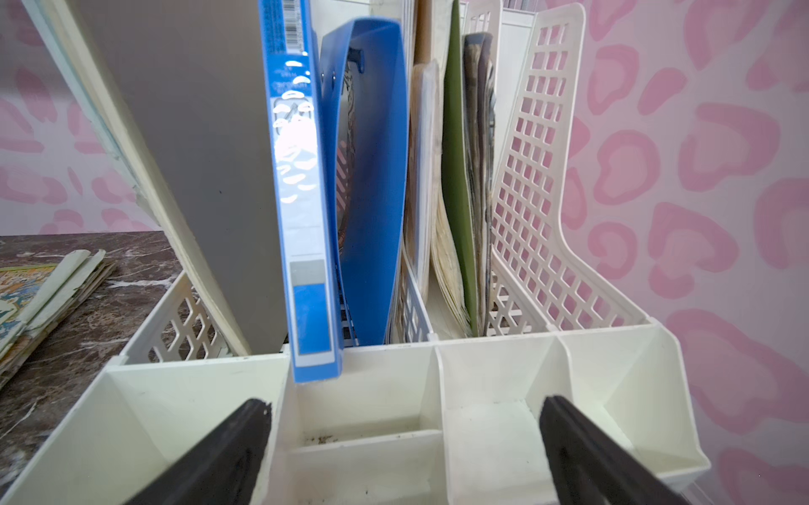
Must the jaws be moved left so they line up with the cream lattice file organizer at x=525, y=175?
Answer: no
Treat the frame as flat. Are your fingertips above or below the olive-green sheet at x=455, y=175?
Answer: below
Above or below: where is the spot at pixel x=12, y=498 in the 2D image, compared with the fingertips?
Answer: below
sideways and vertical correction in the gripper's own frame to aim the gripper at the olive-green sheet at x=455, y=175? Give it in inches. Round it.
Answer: right by 1 inch; up by 2 inches
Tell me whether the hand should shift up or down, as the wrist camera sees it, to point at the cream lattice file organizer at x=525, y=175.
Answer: up
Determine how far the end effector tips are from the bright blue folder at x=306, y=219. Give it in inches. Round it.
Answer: 3 inches
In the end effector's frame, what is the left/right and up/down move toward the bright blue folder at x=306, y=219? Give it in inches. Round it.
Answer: left by 2 inches; up by 2 inches
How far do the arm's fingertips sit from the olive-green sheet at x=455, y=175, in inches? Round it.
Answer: 6 inches
